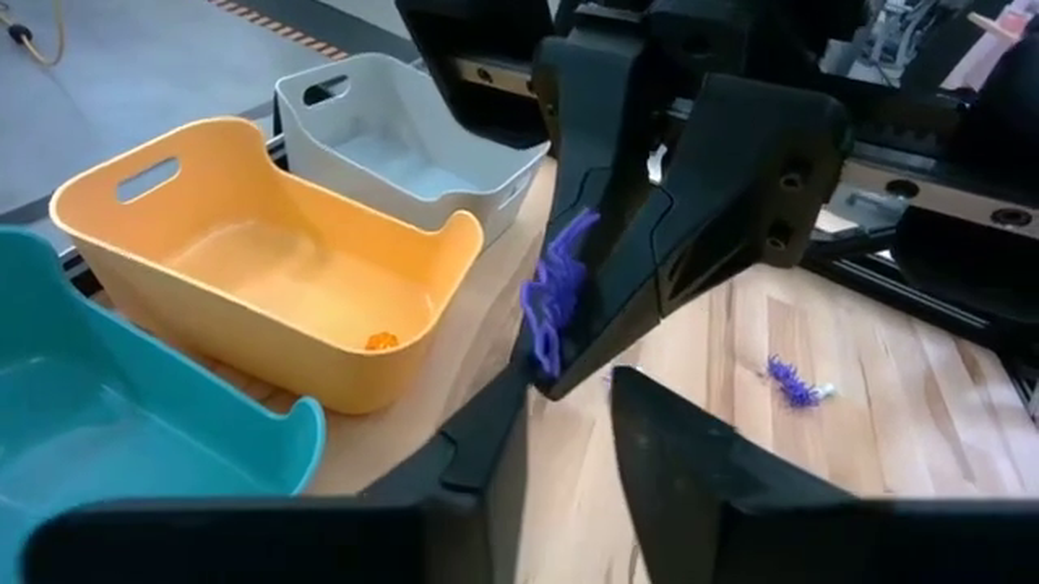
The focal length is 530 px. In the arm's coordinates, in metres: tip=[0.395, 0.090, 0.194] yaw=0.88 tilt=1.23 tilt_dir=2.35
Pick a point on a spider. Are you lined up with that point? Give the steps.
Spider: pixel (557, 300)
Going straight down, the gripper lands at: (571, 391)
Error right in the image ≈ -0.005 m
Error up in the image ≈ 0.018 m
Image right, in the arm's axes = (cos(yaw), sin(yaw)) = (cos(0.88), sin(0.88)) = (0.637, 0.771)
Image up, in the arm's axes = (-sin(yaw), cos(yaw)) = (-0.771, 0.637)
Move = error right × image right + error up × image up = -0.005 × (0.637, 0.771) + 0.018 × (-0.771, 0.637) = (-0.017, 0.008) m
Target = tip + move = (0.395, 0.090) + (-0.017, 0.008) = (0.378, 0.098) m
Distance to move = √((-0.017)² + 0.008²) = 0.019 m
Lined up (within 0.02 m)? 0.019 < 0.02, so yes
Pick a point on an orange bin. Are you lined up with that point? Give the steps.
Orange bin: pixel (244, 244)
Going straight down, the gripper lands at: (571, 391)
Error right in the image ≈ -0.167 m
Error up in the image ≈ 0.237 m
Image right, in the arm's axes = (cos(yaw), sin(yaw)) = (cos(0.88), sin(0.88)) = (0.637, 0.771)
Image up, in the arm's axes = (-sin(yaw), cos(yaw)) = (-0.771, 0.637)
Move = error right × image right + error up × image up = -0.167 × (0.637, 0.771) + 0.237 × (-0.771, 0.637) = (-0.289, 0.022) m
Target = tip + move = (0.395, 0.090) + (-0.289, 0.022) = (0.106, 0.112) m
Distance to move = √((-0.289)² + 0.022²) = 0.290 m
Lined up (within 0.02 m)? 0.290 ≥ 0.02, so no
